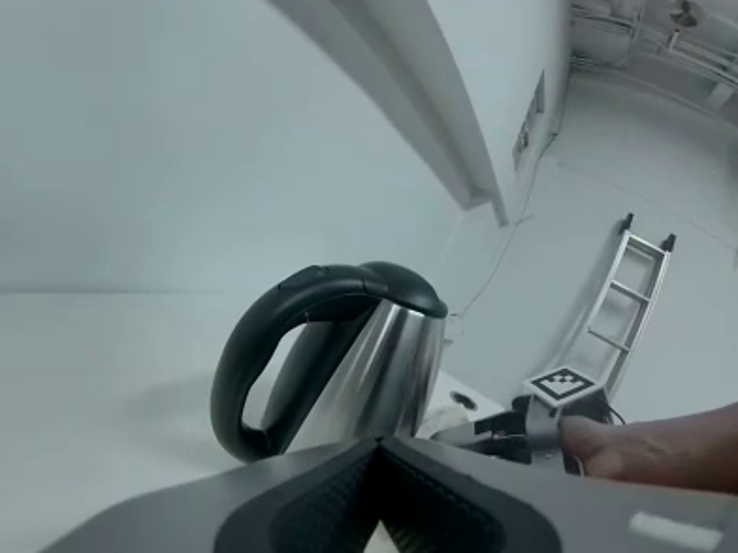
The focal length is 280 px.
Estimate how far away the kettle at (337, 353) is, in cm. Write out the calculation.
Physical size ~ 16.8 cm
Edges: (215, 375), (442, 336)
Size in the image = sqrt((442 - 215)**2 + (375 - 336)**2) = 230 px
Distance = focal length * physical size / size in the image = 280 * 16.8 / 230 = 20.5 cm
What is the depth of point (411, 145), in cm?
80.0
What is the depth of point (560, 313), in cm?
178.9
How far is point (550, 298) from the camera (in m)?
1.81
